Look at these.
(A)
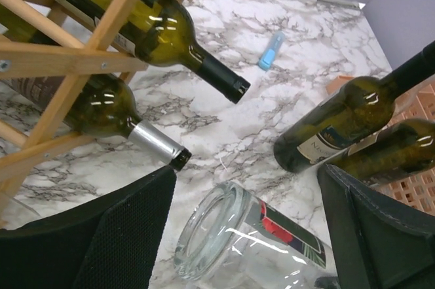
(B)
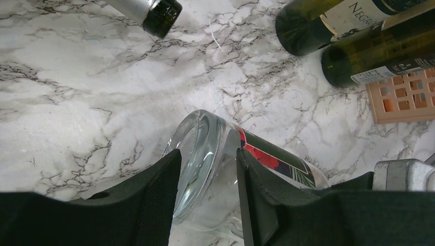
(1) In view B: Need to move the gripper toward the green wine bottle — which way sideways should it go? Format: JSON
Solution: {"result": "right"}
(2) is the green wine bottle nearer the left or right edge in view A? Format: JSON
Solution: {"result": "right"}
